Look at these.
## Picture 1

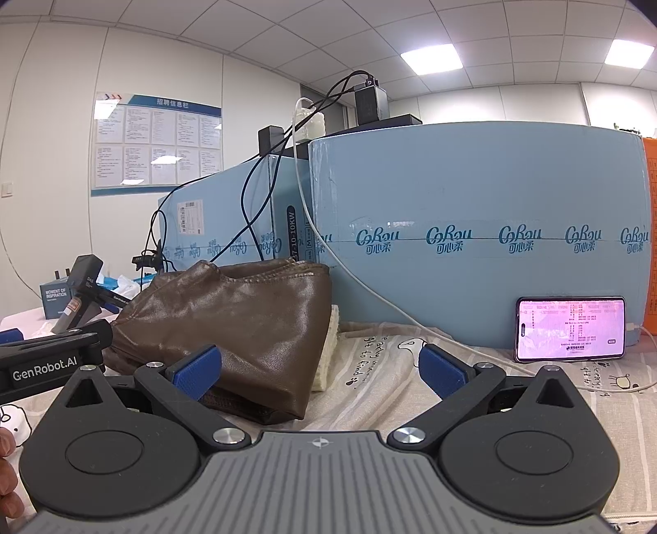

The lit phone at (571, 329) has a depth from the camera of 26 centimetres.
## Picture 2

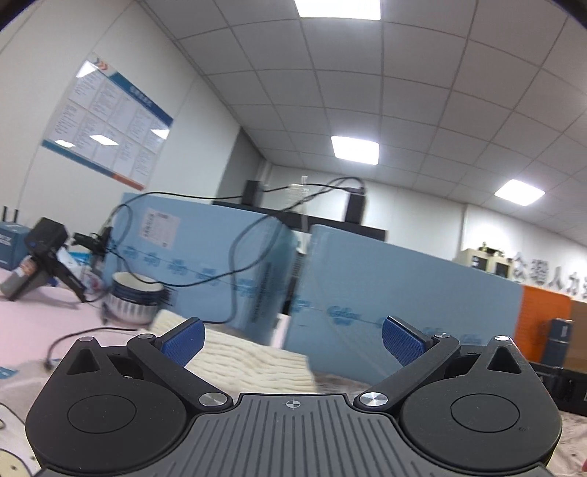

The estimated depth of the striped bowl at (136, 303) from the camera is 45 centimetres.
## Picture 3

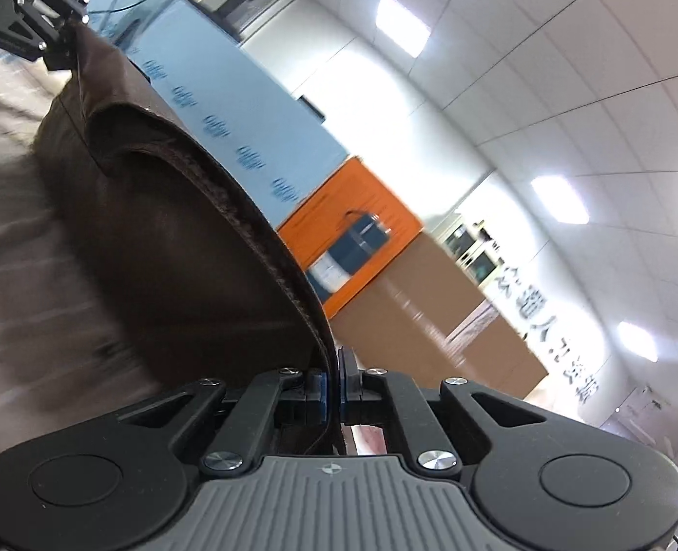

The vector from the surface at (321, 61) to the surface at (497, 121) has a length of 218 centimetres.
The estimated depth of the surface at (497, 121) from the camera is 315 centimetres.
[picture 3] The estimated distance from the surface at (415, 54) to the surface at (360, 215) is 340 centimetres.
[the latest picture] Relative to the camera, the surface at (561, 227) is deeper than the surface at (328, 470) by 365 centimetres.
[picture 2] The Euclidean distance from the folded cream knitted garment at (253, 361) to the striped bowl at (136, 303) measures 27 centimetres.
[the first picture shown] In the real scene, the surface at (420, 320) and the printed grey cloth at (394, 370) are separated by 11 centimetres, point to point.
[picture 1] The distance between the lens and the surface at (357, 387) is 26 centimetres.
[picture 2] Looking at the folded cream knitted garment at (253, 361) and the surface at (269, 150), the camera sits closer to the folded cream knitted garment at (253, 361).
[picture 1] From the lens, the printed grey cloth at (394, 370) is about 26 centimetres away.
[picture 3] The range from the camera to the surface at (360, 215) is 71 centimetres.
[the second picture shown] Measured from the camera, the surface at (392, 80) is 188 centimetres away.
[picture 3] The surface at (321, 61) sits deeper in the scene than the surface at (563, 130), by 147 centimetres.
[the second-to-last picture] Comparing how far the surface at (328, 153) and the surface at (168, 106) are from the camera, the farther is the surface at (328, 153).
